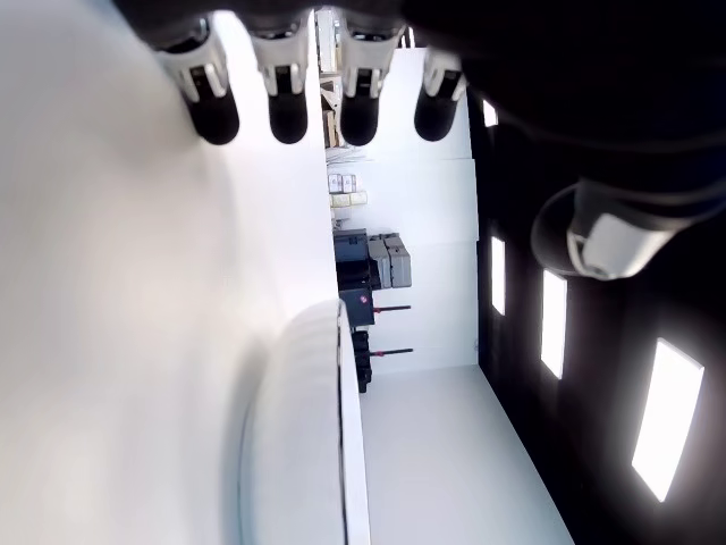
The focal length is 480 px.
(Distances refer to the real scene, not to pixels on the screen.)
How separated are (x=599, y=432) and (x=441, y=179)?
2.25 m

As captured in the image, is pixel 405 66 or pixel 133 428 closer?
pixel 133 428

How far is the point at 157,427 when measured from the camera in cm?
9.0

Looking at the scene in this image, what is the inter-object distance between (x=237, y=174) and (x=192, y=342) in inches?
3.17

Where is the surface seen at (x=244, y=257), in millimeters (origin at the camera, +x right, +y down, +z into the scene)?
(-45, -9, 180)

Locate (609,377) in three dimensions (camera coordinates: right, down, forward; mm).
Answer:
(1330, 514, 2228)

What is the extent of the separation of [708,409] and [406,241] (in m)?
2.86

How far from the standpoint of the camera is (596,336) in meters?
2.40

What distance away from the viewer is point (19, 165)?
0.05m

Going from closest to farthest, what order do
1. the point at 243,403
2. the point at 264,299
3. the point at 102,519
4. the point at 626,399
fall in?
the point at 102,519 < the point at 243,403 < the point at 264,299 < the point at 626,399

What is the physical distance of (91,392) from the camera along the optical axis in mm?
67

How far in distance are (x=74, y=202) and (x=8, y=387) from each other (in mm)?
33

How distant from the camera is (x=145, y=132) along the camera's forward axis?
0.298ft

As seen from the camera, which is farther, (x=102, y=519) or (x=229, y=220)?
(x=229, y=220)

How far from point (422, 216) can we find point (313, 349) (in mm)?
3735

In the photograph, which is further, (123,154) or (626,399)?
(626,399)

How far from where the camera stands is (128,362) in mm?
82

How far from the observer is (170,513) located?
88 millimetres

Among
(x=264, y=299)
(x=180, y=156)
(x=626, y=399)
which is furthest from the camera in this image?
(x=626, y=399)

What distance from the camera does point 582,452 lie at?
2.42 m

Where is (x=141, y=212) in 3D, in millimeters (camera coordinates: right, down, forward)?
(-46, -14, 90)

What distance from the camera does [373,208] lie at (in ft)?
12.55

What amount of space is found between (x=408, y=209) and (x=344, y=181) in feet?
1.86
